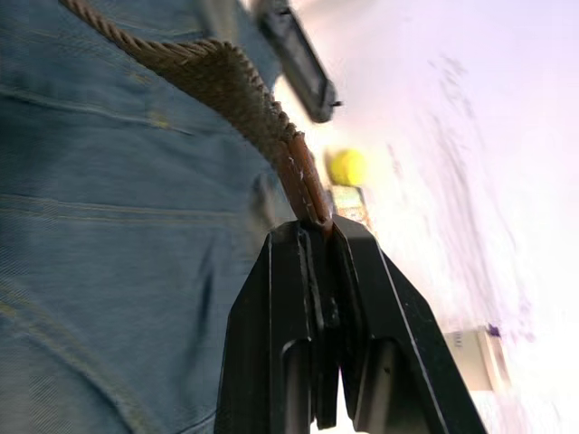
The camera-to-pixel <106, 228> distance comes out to 22.8 cm.
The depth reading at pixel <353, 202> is 60.5 cm.
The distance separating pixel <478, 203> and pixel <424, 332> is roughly 59.6 cm.
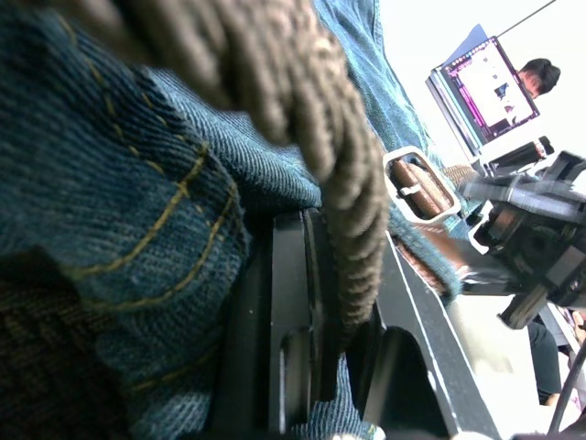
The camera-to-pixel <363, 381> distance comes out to 6.3 cm.
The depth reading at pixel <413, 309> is 6.0 cm.
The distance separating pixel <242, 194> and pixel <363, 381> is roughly 4.3 cm.
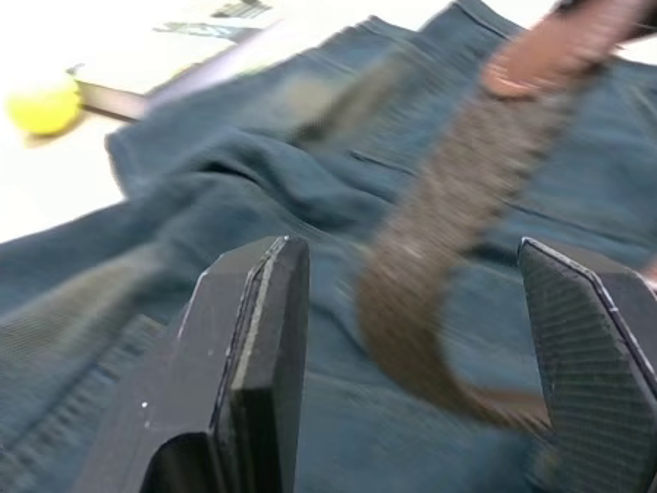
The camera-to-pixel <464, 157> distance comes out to 11.8 cm.
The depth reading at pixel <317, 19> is 59.1 cm.
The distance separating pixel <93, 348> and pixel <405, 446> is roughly 14.5 cm.
